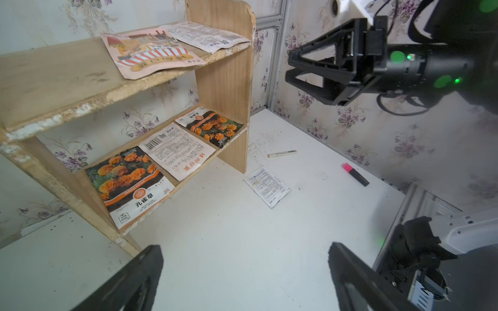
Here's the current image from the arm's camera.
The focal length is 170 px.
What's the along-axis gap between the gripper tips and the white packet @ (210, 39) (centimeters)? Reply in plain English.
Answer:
The approach depth from the fingertips to the white packet @ (210, 39) is about 31.8 centimeters.
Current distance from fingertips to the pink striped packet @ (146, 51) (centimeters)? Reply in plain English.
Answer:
The pink striped packet @ (146, 51) lies roughly 31.5 centimeters from the fingertips.
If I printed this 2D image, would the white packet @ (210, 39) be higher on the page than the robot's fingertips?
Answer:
Yes.
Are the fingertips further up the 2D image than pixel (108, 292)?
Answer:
Yes.
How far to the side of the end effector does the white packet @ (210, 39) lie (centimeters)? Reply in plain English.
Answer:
The side-to-side move that centers the gripper on the white packet @ (210, 39) is 6.6 centimeters left.
